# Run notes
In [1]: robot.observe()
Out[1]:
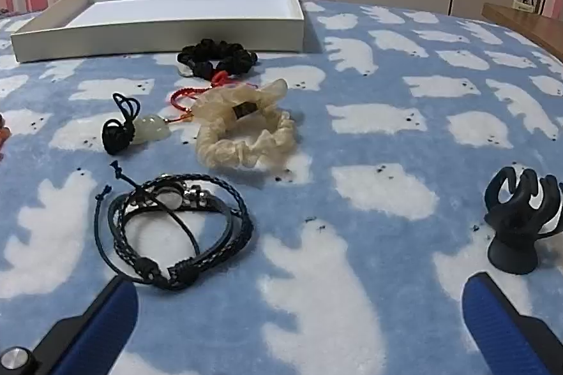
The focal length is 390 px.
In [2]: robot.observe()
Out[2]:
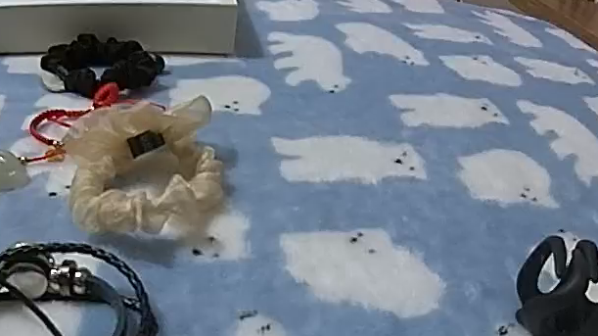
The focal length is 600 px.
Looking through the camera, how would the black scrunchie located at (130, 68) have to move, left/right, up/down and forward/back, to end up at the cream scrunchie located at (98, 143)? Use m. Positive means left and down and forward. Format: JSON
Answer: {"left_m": 0.001, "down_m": 0.055, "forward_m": -0.080}
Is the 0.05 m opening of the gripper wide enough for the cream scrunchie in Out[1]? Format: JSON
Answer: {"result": false}
